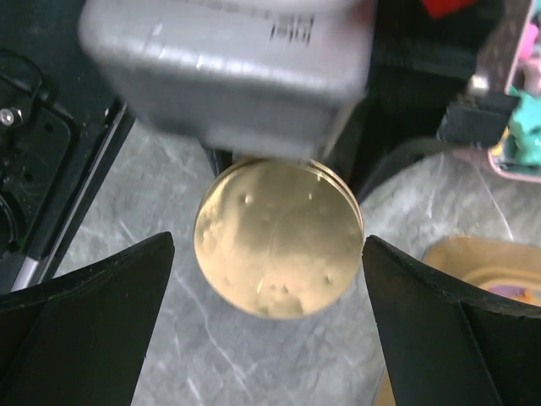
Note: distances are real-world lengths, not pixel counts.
Straight-line distance, point 199,314 to point 269,316: 0.110 m.
Of the two, point 357,155 and point 266,369, the one nearest the camera is point 357,155.
Point 356,299 is farther from the camera than point 269,316 by 0.072 m.
